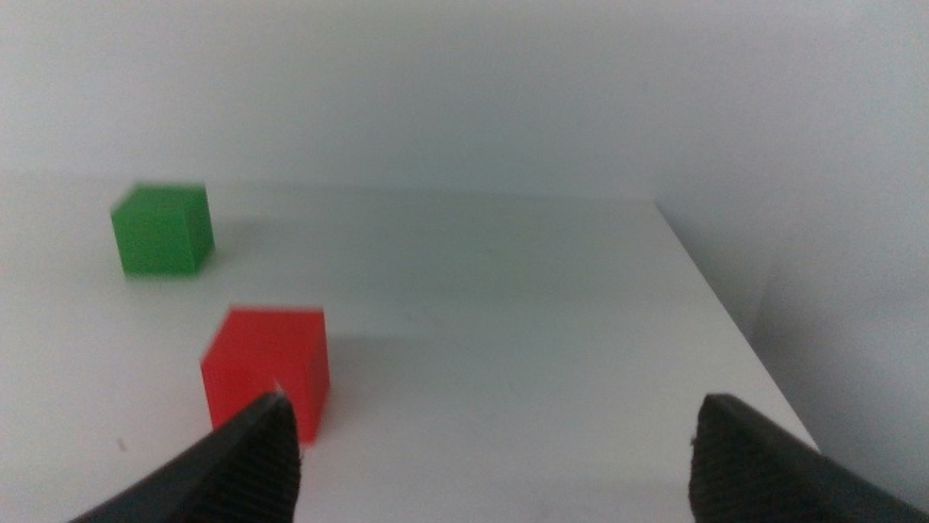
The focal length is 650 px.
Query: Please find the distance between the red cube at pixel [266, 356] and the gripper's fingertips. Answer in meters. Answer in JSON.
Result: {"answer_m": 0.222}
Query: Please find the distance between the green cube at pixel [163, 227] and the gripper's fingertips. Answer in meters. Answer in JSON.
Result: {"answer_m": 0.412}
